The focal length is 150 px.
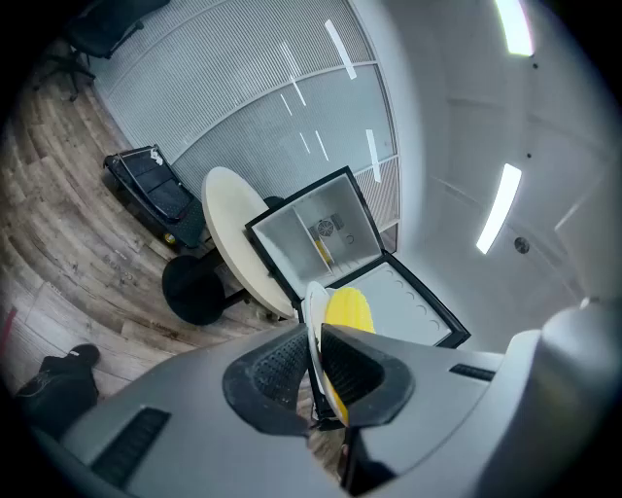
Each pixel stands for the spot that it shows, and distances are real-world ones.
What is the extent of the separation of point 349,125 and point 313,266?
4.730ft

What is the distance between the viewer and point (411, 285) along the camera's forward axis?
43.0 centimetres

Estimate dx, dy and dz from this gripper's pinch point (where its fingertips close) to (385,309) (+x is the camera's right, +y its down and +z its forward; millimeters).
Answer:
(221, 134, 309)

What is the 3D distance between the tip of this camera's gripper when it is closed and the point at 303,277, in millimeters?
660

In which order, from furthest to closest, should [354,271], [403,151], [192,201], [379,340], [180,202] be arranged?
[403,151] → [192,201] → [180,202] → [354,271] → [379,340]

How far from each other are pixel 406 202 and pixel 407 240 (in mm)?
906

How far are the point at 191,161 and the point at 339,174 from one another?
137.4cm

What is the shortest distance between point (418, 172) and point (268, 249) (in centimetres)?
241.2

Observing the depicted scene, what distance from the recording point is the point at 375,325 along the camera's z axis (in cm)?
39.9

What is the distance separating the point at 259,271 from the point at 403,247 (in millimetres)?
3023

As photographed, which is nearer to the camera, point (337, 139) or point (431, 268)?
point (337, 139)

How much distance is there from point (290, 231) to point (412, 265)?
9.524ft

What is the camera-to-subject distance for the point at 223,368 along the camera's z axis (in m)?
0.047

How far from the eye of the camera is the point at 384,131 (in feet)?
4.278

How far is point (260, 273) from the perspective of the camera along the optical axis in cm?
52.0

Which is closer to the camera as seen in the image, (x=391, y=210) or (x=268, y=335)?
(x=268, y=335)

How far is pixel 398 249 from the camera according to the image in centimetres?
273.3

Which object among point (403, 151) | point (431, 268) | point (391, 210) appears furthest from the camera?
point (431, 268)

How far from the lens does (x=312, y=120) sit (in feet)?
3.553

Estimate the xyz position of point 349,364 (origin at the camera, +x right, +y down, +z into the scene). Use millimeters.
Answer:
(21, 66, 72)

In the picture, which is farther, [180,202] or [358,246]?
[180,202]

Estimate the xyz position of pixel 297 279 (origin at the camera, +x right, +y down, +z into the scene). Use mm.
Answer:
(-75, 143, 711)

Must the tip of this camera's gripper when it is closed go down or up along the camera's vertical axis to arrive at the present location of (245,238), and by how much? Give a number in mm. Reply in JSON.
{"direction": "up", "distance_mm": 99}

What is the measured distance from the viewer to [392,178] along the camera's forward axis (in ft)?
5.675

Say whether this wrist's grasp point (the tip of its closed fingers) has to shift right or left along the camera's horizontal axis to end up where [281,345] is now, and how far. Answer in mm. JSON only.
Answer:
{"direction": "left", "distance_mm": 26}

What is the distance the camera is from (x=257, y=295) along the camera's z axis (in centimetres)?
43.6

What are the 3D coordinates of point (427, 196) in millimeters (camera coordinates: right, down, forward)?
(1994, -939, 2107)
